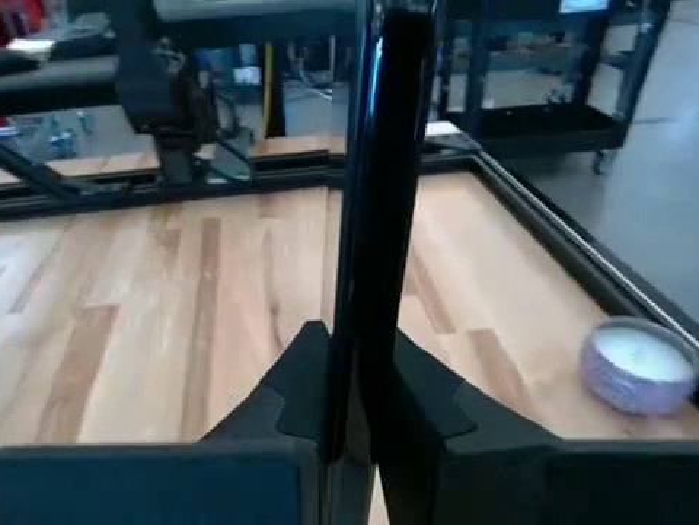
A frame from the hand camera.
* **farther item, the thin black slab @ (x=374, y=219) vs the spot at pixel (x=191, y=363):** the spot at pixel (x=191, y=363)
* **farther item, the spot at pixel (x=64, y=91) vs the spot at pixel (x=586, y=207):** the spot at pixel (x=586, y=207)
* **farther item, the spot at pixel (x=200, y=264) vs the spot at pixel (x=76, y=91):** the spot at pixel (x=76, y=91)
